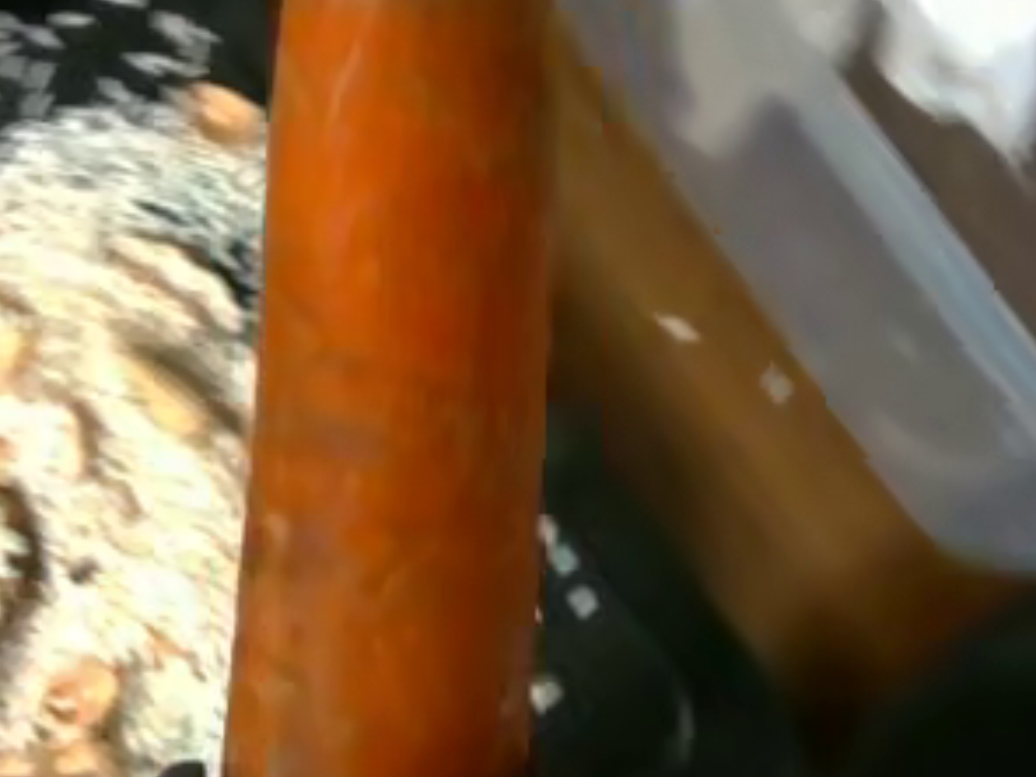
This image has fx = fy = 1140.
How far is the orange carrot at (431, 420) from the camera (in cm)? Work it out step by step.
Real size ≈ 2.2 cm
Endpoints: (257, 411), (544, 426)
Size in pixels = sqrt((544 - 257)^2 + (426 - 411)^2) = 287 px
Depth = focal length * real size / size in pixels = 1140 * 2.2 / 287 = 8.7 cm
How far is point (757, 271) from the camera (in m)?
0.273
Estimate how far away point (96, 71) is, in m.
0.274
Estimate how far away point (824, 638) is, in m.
0.266
